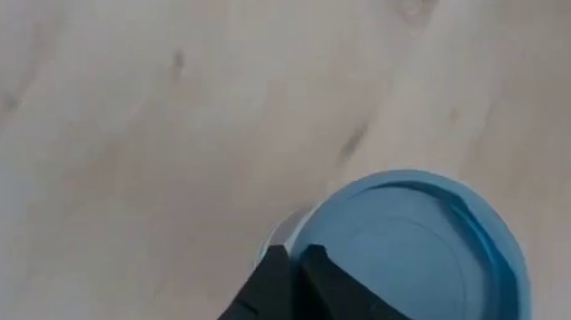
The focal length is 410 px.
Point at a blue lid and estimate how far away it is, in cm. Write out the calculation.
Position in the image: (407, 230)
Opposite edges: (332, 197), (528, 301)
Apparent size = √((528 - 332)² + (301 - 197)²) = 222 px
Actual size ≈ 6.4 cm
Depth = focal length · actual size / apparent size = 410 · 6.4 / 222 = 11.8 cm
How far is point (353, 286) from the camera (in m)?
0.081
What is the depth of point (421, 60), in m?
0.193
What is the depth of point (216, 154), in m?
0.178
